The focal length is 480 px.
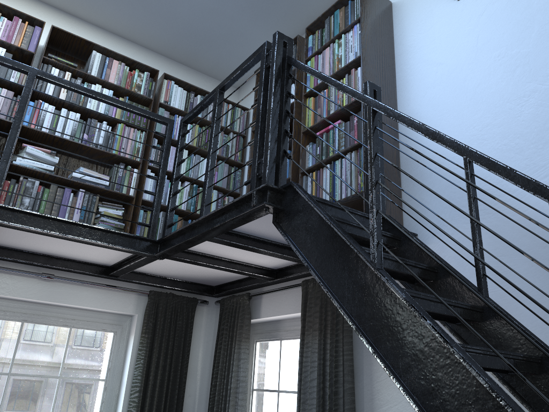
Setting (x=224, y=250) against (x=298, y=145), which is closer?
(x=224, y=250)

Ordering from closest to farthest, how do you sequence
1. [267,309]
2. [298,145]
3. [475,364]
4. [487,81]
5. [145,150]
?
[475,364] → [487,81] → [298,145] → [267,309] → [145,150]

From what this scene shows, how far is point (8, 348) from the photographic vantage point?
3162 mm

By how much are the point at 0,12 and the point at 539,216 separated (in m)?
3.69

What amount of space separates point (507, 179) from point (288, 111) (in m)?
1.17

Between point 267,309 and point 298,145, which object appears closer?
point 298,145

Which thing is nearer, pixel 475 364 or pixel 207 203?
pixel 475 364

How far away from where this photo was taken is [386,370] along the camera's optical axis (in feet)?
4.28

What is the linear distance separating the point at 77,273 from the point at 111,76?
60.4 inches

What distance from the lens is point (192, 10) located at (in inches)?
152

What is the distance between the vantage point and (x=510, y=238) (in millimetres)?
2032

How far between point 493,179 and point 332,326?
3.74 ft

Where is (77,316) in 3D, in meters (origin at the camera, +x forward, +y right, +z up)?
(3.45, -1.43, -0.94)

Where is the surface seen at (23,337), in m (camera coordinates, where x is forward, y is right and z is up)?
(3.23, -1.71, -1.02)

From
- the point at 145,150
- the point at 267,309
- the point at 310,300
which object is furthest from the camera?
the point at 145,150

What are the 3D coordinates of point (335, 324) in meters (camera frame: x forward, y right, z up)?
(2.59, 0.33, -0.75)

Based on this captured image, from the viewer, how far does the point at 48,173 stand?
322 centimetres

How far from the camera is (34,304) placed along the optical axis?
331cm

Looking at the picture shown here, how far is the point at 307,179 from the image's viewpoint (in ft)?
9.61

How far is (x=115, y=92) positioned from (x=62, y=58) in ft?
1.47

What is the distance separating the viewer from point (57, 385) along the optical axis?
3.25 meters

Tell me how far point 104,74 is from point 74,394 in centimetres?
235

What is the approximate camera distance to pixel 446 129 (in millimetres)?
2482
